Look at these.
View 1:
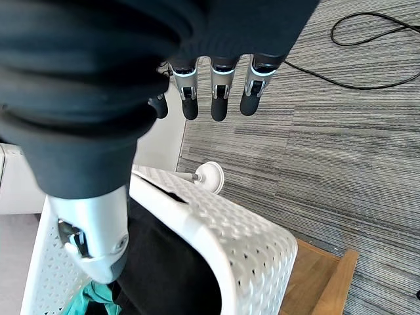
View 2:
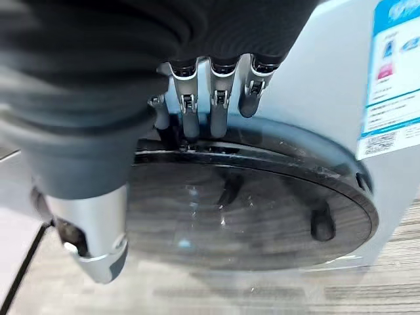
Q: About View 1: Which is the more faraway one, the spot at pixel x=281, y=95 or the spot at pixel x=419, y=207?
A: the spot at pixel x=281, y=95
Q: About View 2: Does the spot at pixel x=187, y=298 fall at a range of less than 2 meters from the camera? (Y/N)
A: Y
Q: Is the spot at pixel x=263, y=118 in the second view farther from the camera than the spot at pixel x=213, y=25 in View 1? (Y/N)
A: Y
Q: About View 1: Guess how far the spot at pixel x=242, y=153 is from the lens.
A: 0.741 meters
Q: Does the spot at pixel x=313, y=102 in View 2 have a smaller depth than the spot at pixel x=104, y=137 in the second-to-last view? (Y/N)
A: N
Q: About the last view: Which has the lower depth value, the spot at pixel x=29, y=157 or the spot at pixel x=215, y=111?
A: the spot at pixel x=29, y=157
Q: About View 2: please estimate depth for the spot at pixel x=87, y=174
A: 0.065 meters
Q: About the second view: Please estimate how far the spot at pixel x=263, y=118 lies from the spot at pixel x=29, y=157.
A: 0.160 meters
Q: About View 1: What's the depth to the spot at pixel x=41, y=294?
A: 0.266 meters
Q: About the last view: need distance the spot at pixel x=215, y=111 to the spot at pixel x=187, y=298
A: 0.719 meters
